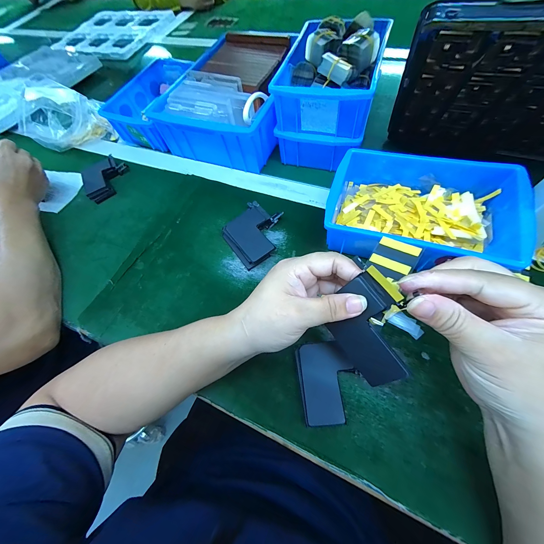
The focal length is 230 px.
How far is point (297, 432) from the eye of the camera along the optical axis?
23.5cm

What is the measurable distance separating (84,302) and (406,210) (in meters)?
0.456

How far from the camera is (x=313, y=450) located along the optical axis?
225mm

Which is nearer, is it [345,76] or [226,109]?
[345,76]

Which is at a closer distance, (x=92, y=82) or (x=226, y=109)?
(x=226, y=109)

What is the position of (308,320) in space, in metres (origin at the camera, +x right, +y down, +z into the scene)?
(0.026, 0.035, 0.168)

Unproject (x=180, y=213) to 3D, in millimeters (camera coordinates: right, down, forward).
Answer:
(-151, -96, 382)

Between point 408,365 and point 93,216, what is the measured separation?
0.523 m

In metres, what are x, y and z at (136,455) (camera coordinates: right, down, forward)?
(-0.520, 0.700, 0.885)

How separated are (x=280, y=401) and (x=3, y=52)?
49.58 inches

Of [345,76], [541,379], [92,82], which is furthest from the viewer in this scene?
[92,82]

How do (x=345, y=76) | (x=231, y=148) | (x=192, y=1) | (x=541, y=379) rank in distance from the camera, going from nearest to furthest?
(x=541, y=379) < (x=345, y=76) < (x=231, y=148) < (x=192, y=1)

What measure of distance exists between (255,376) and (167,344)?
0.106 m

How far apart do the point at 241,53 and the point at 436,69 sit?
800 mm

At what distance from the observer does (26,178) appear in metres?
0.371

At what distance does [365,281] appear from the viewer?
0.557 feet

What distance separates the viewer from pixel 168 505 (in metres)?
0.198

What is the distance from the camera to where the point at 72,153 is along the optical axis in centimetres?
50.6

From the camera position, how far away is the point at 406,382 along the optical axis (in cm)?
24.3

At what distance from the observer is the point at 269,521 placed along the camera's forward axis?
0.760ft

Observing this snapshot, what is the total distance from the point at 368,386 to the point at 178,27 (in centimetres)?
113.7

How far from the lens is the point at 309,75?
32.7 cm
